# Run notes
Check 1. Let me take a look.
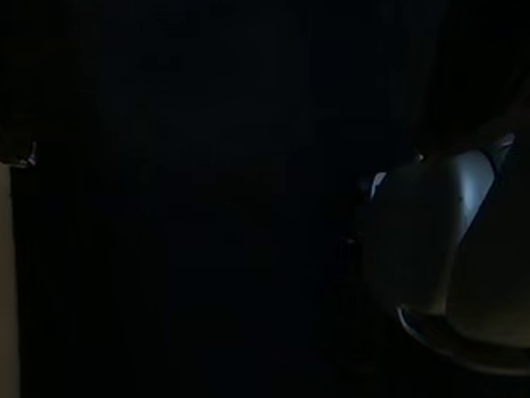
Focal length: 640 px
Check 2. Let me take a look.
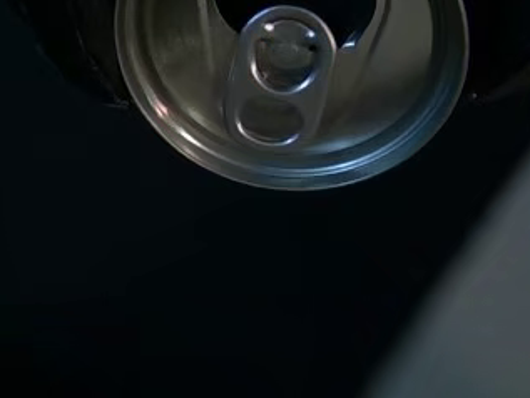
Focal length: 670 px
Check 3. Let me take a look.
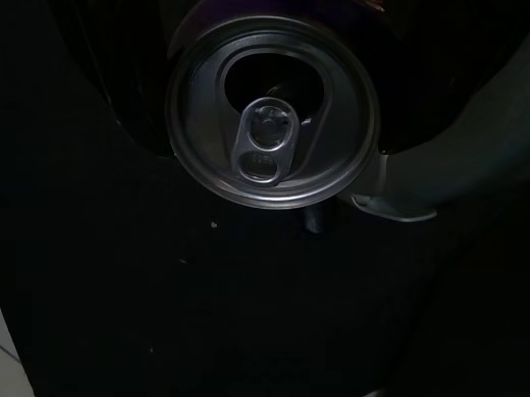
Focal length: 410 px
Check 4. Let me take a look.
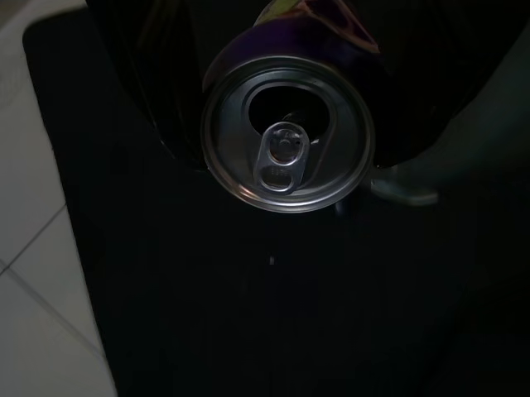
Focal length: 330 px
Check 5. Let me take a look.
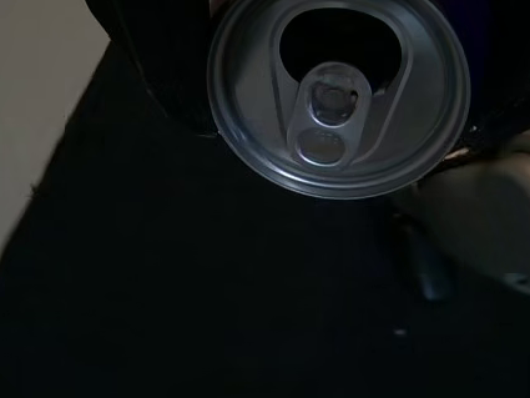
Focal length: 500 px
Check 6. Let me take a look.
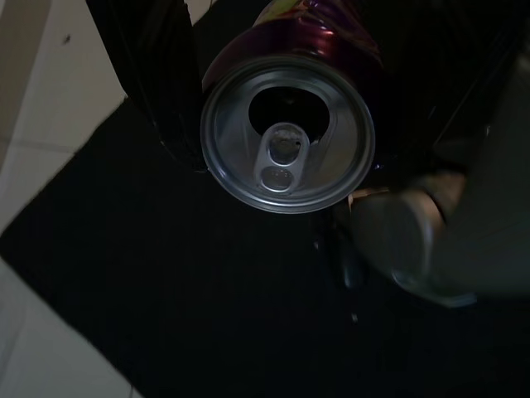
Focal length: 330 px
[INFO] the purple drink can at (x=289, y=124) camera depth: 8 centimetres
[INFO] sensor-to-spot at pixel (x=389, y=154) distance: 8 centimetres
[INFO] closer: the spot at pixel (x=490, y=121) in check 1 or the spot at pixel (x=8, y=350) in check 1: The spot at pixel (x=490, y=121) in check 1
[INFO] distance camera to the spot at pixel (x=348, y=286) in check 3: 62 centimetres
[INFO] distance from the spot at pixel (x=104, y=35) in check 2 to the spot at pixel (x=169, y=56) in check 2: 1 centimetre
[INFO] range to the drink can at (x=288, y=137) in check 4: 8 centimetres
